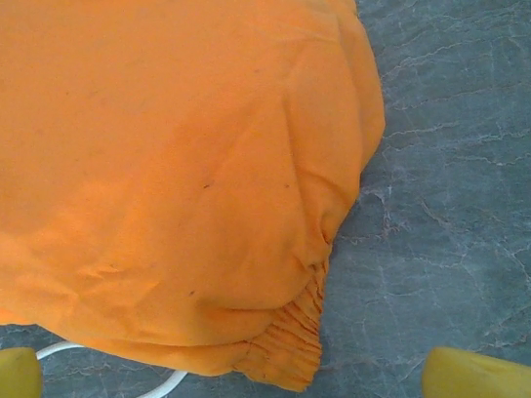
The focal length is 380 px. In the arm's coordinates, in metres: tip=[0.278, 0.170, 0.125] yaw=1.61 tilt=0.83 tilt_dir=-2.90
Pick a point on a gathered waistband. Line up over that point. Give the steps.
Gathered waistband: pixel (290, 343)
Where the gripper would land: (267, 365)
Gap right in the picture ≈ 0.010 m
Gap up in the picture ≈ 0.009 m
Picture right, in the arm's axes = (cos(yaw), sin(yaw)) = (cos(1.61), sin(1.61)) = (-0.039, 0.999)
Picture up, in the arm's axes = (-sin(yaw), cos(yaw)) = (-0.999, -0.039)
Move = gap right × picture right + gap up × picture up = 0.010 × (-0.039, 0.999) + 0.009 × (-0.999, -0.039) = (-0.009, 0.010) m
Target = tip + move = (0.278, 0.170) + (-0.009, 0.010) = (0.269, 0.180) m
Length of the move = √((-0.009)² + 0.010²) = 0.013 m
Lined up before the move (within 0.02 m)? 0.013 < 0.02, so yes
